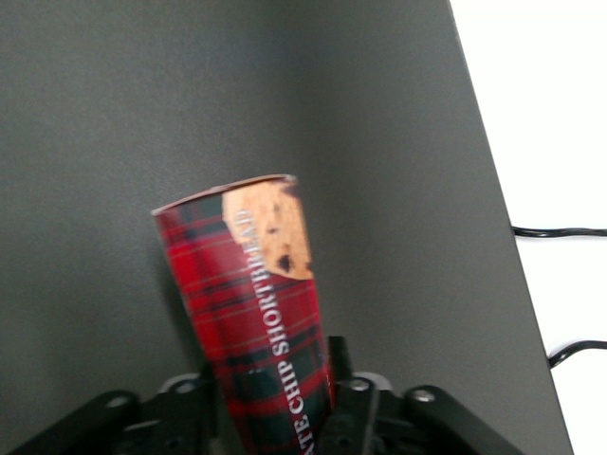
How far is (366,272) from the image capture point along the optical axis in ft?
0.70

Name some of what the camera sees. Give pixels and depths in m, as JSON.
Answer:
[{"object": "box", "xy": [257, 314], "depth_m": 0.114}]

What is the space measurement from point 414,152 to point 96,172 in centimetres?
17.8

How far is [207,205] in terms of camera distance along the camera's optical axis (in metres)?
0.11

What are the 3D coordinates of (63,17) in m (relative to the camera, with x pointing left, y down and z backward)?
(0.112, -0.099, -0.169)

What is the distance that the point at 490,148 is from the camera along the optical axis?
0.843 ft

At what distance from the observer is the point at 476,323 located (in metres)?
0.24

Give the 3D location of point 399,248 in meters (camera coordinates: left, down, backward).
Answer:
(-0.057, 0.010, -0.223)

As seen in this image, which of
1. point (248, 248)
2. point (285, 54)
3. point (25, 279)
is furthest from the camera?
point (285, 54)

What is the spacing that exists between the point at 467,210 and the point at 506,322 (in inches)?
3.24

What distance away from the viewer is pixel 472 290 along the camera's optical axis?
241mm

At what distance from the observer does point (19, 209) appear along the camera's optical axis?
0.522ft

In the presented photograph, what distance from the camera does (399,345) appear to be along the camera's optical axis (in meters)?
0.22

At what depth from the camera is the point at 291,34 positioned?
206mm

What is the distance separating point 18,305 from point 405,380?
0.20 m

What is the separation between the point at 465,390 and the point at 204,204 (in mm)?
211

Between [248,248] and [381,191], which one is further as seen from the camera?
[381,191]

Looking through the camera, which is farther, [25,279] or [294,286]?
[25,279]
